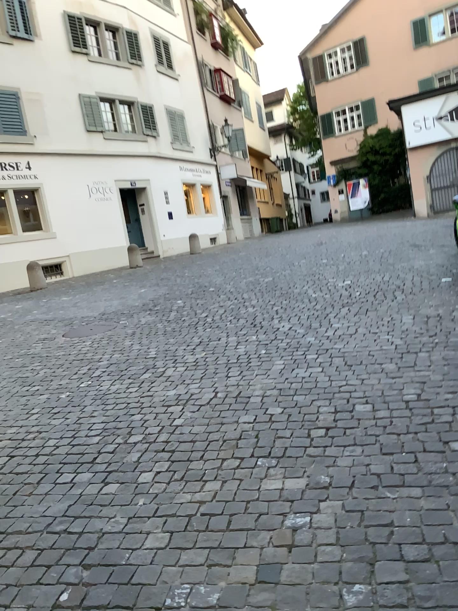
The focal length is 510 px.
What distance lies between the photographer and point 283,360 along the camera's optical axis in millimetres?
4418

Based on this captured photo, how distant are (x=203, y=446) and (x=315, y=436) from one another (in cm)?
68

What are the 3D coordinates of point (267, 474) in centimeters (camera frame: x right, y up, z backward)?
(20, -91, -262)

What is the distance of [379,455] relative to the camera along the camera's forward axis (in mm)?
2586

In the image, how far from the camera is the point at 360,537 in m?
2.02

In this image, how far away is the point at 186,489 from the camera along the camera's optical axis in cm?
262

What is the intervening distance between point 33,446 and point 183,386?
125 centimetres

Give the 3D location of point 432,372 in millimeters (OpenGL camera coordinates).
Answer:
(1418, -511, -3537)

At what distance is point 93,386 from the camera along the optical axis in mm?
4656

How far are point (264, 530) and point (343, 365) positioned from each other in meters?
2.05

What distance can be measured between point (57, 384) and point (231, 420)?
2234 mm

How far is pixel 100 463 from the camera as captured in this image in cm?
309

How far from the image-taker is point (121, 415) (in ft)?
12.5

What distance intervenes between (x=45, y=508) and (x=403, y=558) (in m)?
1.80

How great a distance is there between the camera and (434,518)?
2057 millimetres

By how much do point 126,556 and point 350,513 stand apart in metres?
0.97

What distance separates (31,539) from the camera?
7.91 feet

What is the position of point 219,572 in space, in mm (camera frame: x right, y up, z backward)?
(-33, -1057, -1962)
